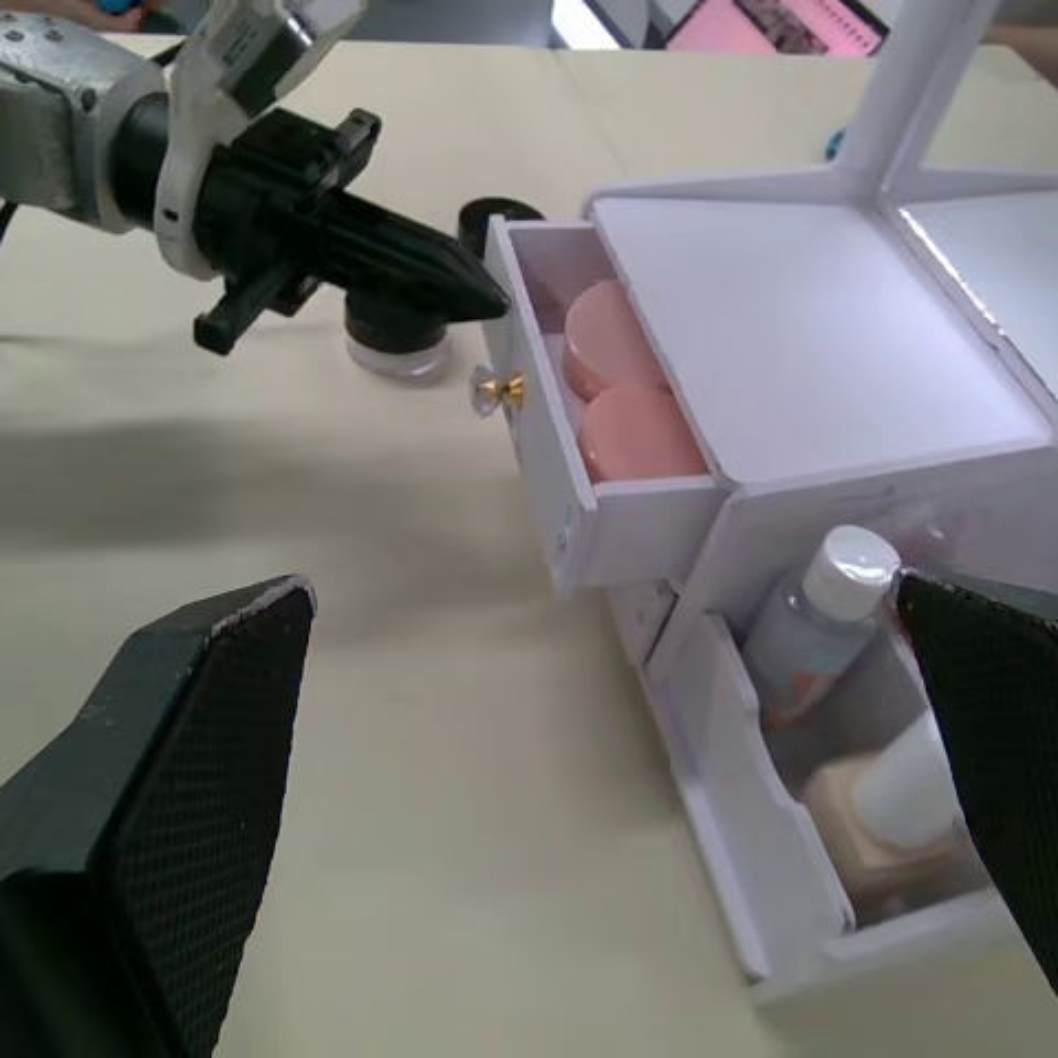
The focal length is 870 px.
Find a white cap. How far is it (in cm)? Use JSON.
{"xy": [849, 574], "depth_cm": 24.9}
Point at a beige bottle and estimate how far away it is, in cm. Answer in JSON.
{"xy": [884, 805], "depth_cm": 23.3}
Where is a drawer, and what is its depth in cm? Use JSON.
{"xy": [613, 530], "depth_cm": 26.1}
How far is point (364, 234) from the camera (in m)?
0.296
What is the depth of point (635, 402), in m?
0.296
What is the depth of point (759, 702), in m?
0.287
